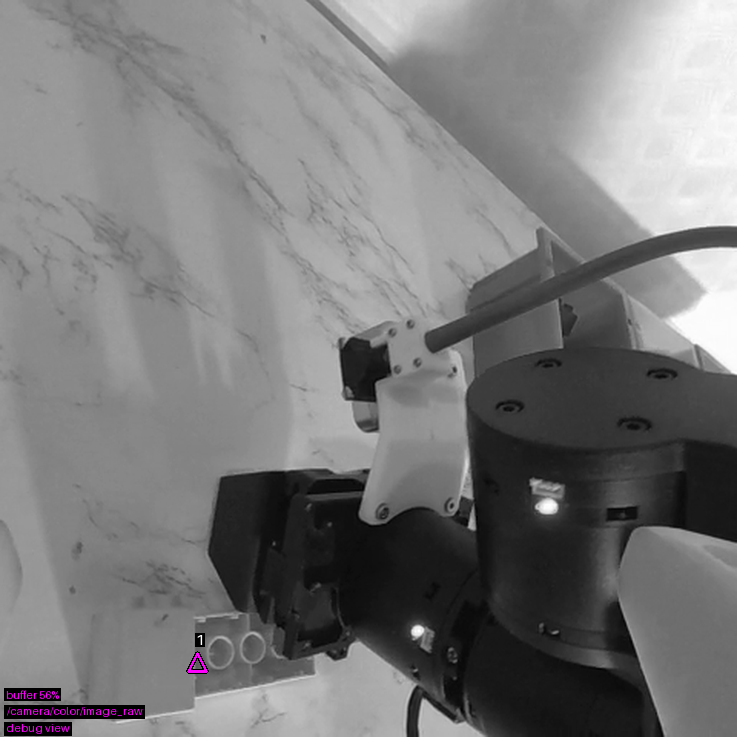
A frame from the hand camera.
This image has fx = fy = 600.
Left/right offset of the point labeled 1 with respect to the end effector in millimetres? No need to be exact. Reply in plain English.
50 millimeters left, roughly.
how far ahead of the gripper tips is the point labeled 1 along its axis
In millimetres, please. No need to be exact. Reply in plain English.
Still 87 millimeters.
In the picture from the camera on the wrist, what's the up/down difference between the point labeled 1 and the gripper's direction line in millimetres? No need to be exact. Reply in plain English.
Should be 158 millimeters down.
